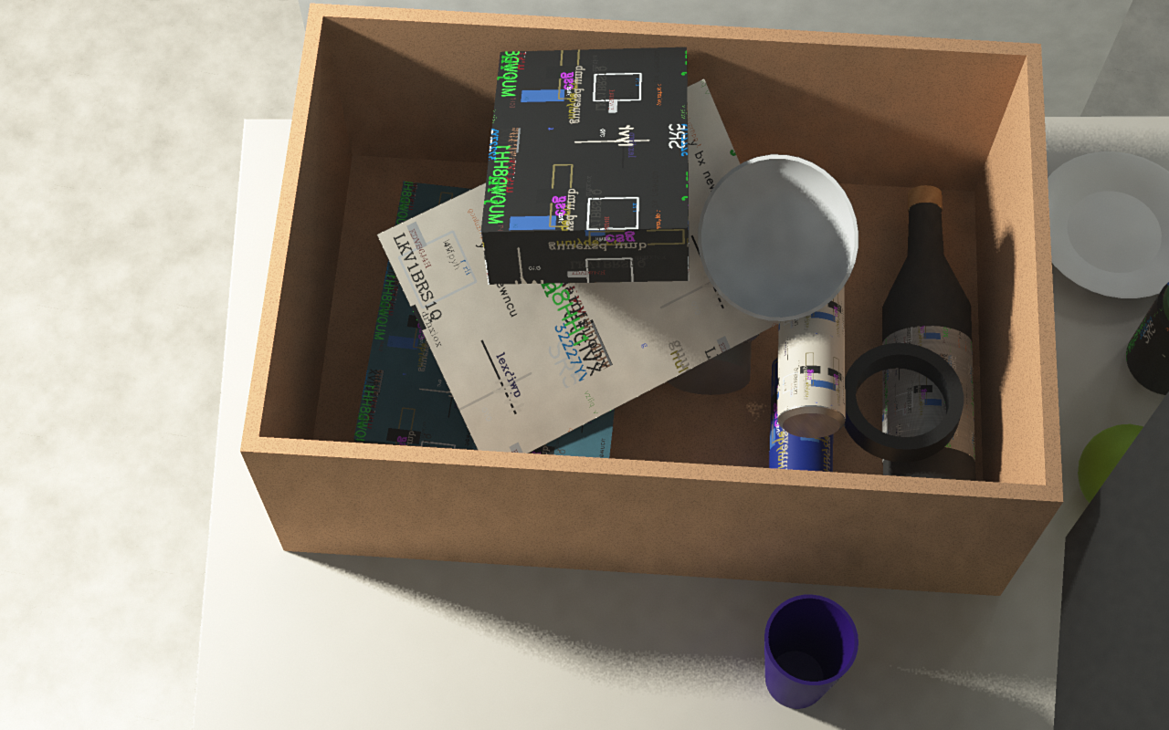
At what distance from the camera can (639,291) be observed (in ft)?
4.89

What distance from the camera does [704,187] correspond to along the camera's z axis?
59.02 inches

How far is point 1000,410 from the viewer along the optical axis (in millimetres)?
1513

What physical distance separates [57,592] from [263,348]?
3.935 ft

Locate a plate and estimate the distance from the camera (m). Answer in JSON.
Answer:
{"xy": [1111, 224], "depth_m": 1.674}

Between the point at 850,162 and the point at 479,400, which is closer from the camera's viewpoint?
the point at 479,400

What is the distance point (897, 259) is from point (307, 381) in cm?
54.0

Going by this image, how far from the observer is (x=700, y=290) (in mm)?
1506

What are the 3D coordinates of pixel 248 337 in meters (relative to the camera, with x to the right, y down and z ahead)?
(-0.298, -0.025, 1.628)

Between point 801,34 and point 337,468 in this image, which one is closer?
point 337,468

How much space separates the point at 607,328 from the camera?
1.49m

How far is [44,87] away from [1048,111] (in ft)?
4.85

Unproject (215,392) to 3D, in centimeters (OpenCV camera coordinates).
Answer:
(-51.6, 3.9, 256.6)

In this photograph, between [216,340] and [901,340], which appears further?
[216,340]

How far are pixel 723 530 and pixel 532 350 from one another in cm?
20.9

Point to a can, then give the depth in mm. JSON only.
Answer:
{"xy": [813, 371], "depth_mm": 1442}

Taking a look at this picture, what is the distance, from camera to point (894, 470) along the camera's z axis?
4.953ft

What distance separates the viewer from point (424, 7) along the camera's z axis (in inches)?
84.46

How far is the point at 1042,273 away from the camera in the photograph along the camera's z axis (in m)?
1.41
